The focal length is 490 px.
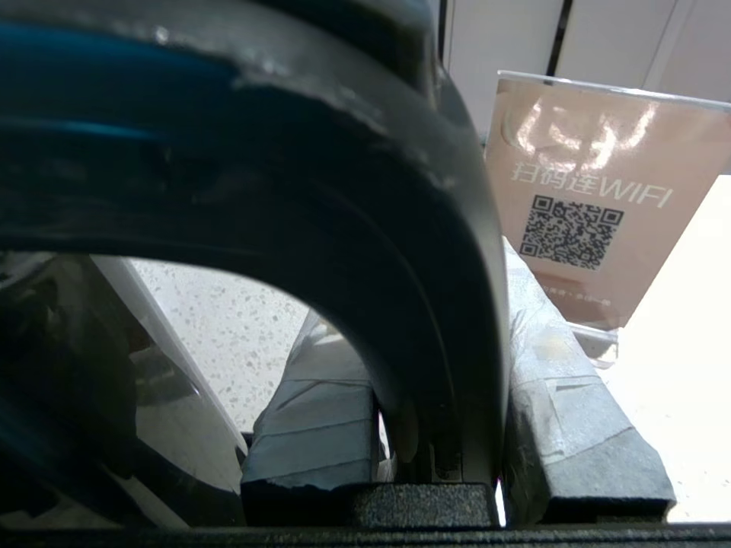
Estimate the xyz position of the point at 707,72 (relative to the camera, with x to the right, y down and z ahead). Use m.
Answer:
(0.835, -0.492, 1.156)

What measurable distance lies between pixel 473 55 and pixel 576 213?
129.3 cm

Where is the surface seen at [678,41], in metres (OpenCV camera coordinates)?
(0.838, -0.624, 1.274)

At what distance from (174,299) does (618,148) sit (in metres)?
0.272

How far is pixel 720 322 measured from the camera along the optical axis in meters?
0.296

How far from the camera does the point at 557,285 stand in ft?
0.866

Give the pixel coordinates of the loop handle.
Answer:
[381,229]

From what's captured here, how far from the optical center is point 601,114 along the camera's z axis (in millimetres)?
215

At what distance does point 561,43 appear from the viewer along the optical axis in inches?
51.78

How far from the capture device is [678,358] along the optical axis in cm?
28.2

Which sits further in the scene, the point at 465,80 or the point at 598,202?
the point at 465,80

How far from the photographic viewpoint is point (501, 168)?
9.57 inches

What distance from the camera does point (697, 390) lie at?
0.268 m

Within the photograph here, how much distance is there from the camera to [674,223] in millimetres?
217

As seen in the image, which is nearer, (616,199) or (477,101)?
(616,199)

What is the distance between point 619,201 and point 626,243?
2.2 cm

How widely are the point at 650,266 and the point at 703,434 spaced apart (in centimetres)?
9.8

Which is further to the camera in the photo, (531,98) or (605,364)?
(605,364)
